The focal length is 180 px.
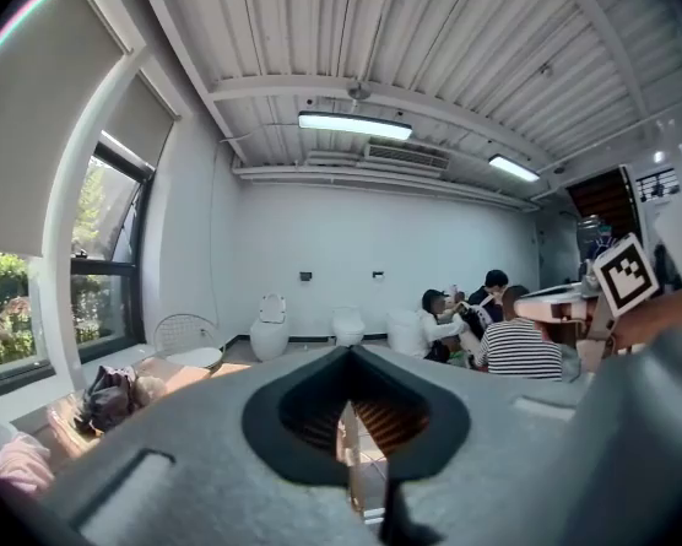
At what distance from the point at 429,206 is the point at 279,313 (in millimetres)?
3056

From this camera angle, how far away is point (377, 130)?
1545mm

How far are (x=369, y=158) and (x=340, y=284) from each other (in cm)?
187.6

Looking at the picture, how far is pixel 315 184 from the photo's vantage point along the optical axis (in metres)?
2.765

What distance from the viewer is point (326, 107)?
1.557 metres

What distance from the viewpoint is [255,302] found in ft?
8.899

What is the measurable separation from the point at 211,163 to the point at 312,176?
4.408 feet

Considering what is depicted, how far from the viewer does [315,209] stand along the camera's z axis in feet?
9.234

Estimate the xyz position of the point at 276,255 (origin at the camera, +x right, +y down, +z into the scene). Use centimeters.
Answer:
(-98.8, -25.3, 275.2)

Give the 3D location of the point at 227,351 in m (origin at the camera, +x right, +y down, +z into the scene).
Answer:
(-1.534, 1.090, 2.242)

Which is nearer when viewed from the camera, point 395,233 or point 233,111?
point 233,111

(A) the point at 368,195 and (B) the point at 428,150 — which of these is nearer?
(B) the point at 428,150

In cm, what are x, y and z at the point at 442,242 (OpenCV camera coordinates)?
(182.4, -52.9, 302.6)

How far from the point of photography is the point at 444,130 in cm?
173.4

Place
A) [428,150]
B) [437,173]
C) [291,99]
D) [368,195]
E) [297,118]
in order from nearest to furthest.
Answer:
[291,99] → [297,118] → [428,150] → [437,173] → [368,195]

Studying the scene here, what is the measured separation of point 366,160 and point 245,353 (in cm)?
312.4

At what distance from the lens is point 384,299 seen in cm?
292.7

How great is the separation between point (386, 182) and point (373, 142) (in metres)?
0.641

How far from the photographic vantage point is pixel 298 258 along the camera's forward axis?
9.161 ft

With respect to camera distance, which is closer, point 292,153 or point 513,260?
point 292,153

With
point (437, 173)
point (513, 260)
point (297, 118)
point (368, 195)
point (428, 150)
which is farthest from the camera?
point (513, 260)

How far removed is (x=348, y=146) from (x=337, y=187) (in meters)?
0.675

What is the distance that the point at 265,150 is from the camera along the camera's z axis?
7.686ft
